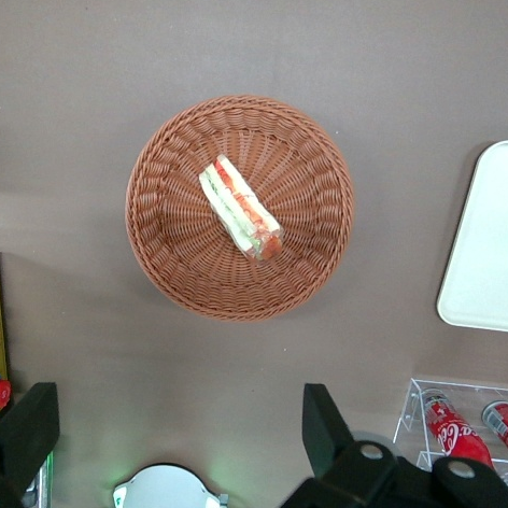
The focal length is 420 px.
What depth does the camera see the basket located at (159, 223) at? Use a full sentence. The photo places the basket at a depth of 59 cm.
Left or right of the gripper: the basket? Use a full sentence. Relative to the gripper, the basket is on the left.
